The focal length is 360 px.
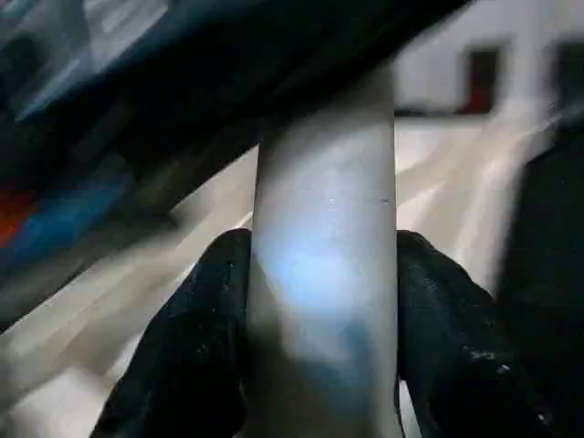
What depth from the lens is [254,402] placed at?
8.2 cm

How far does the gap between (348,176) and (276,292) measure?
3.3 centimetres

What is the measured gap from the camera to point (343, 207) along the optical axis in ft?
0.28

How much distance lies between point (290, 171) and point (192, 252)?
33.0cm

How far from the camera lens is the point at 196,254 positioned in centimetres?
39.7

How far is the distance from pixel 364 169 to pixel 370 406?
0.177ft

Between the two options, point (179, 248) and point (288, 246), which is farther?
point (179, 248)

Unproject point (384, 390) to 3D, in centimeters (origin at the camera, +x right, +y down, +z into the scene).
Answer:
(2.0, 3.7, 7.8)

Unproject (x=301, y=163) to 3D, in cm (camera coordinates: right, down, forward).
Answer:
(0.2, -1.4, 9.2)

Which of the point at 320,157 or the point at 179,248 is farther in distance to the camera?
the point at 179,248

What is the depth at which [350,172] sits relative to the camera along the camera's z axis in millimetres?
89

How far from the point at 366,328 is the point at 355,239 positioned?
0.02 meters

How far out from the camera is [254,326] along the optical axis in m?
0.08

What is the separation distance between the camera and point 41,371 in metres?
0.30

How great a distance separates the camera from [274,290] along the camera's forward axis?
84 mm

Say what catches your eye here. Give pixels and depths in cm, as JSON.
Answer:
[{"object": "held leg", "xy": [323, 182], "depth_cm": 8.9}]

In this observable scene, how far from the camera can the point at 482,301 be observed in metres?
0.07
